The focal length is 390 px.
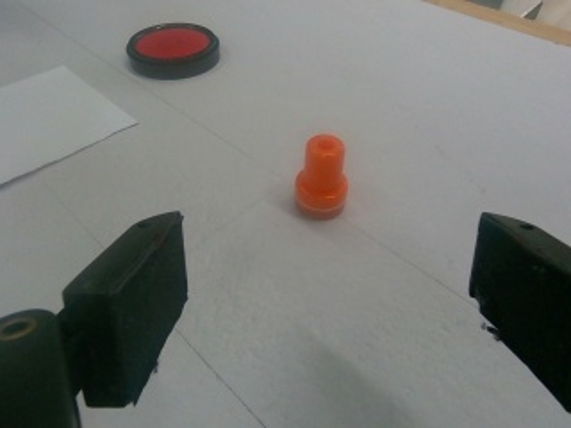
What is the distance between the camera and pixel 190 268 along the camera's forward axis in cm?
17.2

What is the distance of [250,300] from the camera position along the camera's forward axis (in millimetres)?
162

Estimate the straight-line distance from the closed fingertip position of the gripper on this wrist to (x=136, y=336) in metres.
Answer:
0.058

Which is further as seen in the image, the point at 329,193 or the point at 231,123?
the point at 231,123

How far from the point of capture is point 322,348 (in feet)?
0.485

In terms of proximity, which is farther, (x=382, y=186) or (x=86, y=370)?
(x=382, y=186)

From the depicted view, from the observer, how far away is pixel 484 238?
0.091 m

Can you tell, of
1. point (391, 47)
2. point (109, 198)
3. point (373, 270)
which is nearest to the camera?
point (373, 270)

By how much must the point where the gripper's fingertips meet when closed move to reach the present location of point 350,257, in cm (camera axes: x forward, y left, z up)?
(6.4, -1.9, -1.1)

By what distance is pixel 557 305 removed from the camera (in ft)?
0.231

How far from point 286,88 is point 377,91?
65 millimetres

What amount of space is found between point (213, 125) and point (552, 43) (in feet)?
1.003

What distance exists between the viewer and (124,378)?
67 millimetres

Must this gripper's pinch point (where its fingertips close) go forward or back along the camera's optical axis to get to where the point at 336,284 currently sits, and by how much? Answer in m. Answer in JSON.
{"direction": "forward", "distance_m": 0.055}

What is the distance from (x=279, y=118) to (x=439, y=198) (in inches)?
4.38

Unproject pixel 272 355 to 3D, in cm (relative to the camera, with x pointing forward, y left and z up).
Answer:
(14.6, 0.5, -5.4)

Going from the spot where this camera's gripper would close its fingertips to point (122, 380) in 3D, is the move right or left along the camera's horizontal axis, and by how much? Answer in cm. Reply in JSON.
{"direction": "left", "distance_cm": 3.9}

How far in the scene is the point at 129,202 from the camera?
7.86 inches

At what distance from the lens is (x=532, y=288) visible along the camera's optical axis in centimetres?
7.7

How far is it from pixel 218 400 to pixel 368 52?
0.920 ft

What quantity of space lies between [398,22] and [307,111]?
0.574 feet

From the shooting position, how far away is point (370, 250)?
7.05 inches

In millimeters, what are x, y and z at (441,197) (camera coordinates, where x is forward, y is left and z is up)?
(204, -83, 9)

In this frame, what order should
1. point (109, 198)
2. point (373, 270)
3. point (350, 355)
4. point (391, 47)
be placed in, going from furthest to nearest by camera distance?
point (391, 47) > point (109, 198) > point (373, 270) > point (350, 355)

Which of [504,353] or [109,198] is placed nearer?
[504,353]

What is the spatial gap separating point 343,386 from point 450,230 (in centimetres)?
9.5

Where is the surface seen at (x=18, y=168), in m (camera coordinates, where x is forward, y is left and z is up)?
(0.216, 0.148, 0.025)
